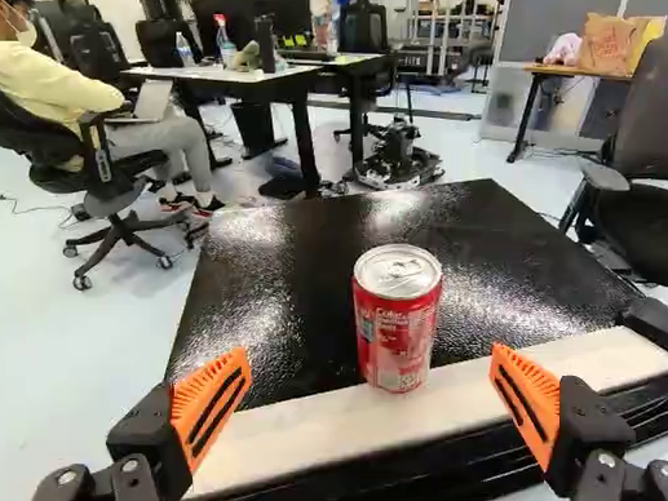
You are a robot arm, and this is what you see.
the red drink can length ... 11.1 cm
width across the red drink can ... 5.2 cm
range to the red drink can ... 18.3 cm
